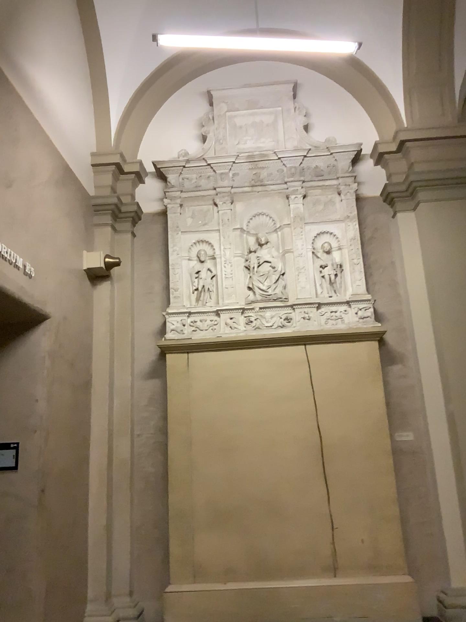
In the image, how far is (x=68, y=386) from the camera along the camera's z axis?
4.38 meters

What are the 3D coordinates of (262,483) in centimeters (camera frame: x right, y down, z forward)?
(28, 168, 488)

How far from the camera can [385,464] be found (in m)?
4.86

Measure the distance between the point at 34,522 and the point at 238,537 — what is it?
1.86 meters

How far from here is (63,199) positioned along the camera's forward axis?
462 cm

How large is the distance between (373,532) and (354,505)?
0.28 metres

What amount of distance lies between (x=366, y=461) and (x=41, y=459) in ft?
9.46

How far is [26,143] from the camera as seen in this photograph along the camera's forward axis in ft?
12.7

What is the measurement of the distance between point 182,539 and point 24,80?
413cm

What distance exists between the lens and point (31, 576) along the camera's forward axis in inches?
145

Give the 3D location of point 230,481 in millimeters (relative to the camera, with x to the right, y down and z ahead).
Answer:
(-13, 1671, 4902)

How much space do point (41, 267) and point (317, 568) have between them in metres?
3.54

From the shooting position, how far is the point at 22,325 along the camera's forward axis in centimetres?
408

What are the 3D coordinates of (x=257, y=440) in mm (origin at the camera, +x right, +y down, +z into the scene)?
(243, 1302, 4984)

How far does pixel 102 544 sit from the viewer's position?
15.6ft

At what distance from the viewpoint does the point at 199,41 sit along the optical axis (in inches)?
151

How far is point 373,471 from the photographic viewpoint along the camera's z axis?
4.84 metres
